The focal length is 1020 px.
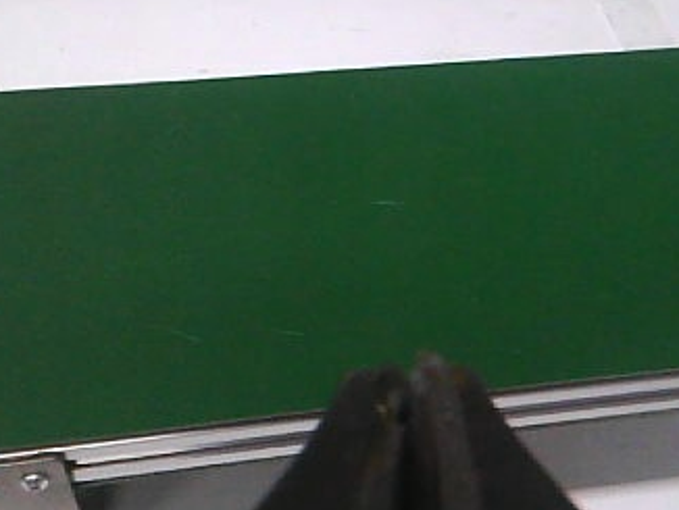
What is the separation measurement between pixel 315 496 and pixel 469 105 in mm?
311

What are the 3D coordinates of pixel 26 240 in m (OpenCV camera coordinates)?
(-0.102, -0.005, 0.342)

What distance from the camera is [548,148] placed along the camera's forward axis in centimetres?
37.2

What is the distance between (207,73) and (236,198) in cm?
16.0

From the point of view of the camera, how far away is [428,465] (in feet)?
0.329

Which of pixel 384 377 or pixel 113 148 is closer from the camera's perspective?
pixel 384 377

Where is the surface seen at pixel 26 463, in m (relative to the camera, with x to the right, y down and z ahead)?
(-0.086, 0.057, 0.294)

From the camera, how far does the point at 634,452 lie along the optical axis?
0.370 metres

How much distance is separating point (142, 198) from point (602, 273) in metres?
0.158

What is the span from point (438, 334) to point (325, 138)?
94 mm

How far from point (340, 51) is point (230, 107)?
0.141m

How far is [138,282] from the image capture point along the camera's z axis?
13.03 inches

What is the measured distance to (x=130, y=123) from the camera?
376mm

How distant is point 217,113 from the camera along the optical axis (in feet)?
1.250

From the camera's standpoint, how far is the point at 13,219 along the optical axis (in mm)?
347

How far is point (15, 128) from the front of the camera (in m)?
0.373

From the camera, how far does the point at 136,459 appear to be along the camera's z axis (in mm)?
303

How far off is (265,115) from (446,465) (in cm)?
29.9

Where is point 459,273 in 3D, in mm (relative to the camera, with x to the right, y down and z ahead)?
(39, 6, 335)

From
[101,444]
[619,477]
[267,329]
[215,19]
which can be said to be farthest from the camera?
[215,19]

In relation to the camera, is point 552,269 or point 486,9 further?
point 486,9

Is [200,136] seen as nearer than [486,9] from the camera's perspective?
Yes

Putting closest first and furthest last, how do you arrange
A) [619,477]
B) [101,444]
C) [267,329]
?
[101,444] → [267,329] → [619,477]
